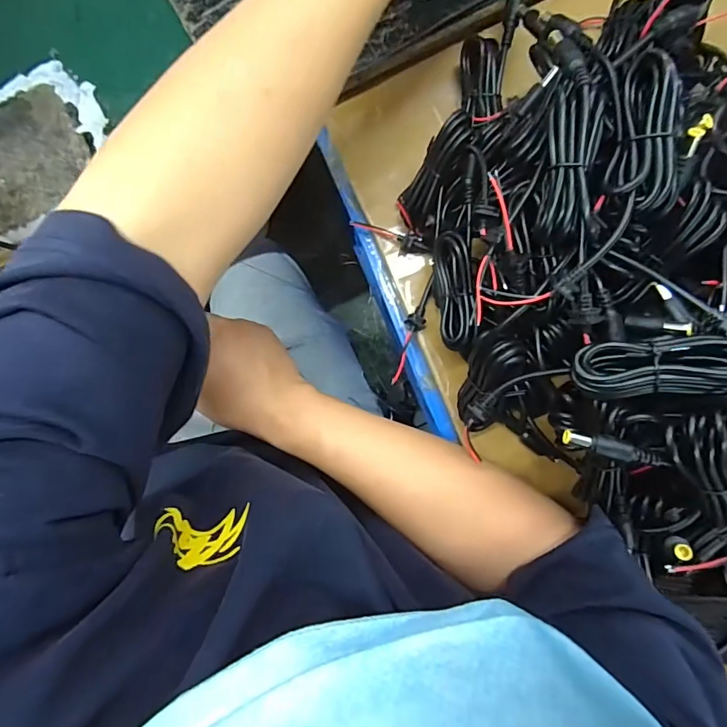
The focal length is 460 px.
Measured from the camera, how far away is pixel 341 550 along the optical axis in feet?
0.81

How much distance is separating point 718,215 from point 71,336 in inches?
13.15

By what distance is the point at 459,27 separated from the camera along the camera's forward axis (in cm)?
35.3

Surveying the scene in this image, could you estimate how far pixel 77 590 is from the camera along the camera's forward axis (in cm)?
16.1

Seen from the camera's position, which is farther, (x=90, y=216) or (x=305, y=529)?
(x=305, y=529)

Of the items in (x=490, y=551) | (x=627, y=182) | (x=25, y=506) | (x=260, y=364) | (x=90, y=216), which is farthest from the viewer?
(x=260, y=364)

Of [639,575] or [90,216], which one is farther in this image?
[639,575]

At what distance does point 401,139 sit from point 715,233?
9.33 inches

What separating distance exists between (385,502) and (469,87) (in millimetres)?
324

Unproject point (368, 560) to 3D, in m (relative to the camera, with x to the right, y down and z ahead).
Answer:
(0.003, 0.103, 0.248)

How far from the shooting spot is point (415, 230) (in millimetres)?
354

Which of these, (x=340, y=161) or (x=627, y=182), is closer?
(x=627, y=182)

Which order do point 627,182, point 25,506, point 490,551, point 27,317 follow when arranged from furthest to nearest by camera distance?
1. point 490,551
2. point 627,182
3. point 27,317
4. point 25,506

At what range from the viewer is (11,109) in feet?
1.24

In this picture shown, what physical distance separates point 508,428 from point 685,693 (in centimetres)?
17.6

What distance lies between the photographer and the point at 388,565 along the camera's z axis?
0.26 meters

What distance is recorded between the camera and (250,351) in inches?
14.20

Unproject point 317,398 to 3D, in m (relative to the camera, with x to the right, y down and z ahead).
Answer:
(-0.034, 0.026, 0.350)

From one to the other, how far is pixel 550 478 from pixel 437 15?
37.4 cm

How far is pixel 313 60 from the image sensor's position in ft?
0.73

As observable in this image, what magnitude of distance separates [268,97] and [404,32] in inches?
7.83

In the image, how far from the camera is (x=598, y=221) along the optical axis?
262mm

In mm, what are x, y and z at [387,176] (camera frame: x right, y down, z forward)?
(20, -155, 376)
